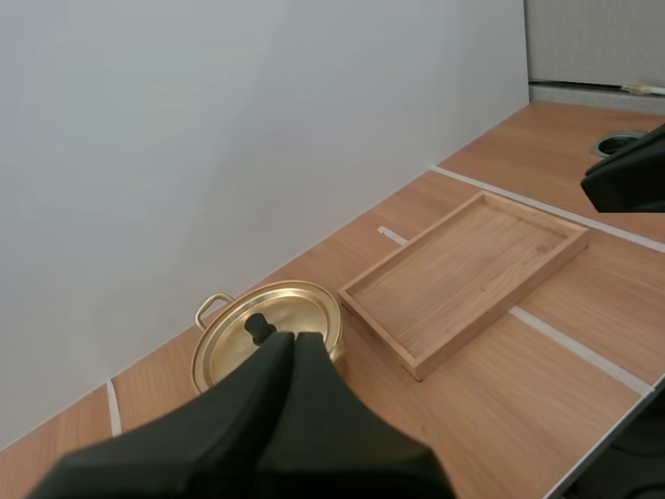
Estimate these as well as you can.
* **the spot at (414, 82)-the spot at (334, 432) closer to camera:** The spot at (334, 432).
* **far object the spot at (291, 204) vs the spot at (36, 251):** The spot at (291, 204).
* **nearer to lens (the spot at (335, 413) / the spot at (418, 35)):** The spot at (335, 413).
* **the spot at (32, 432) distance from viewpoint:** 541 millimetres.
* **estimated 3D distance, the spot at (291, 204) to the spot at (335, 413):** 550 millimetres.
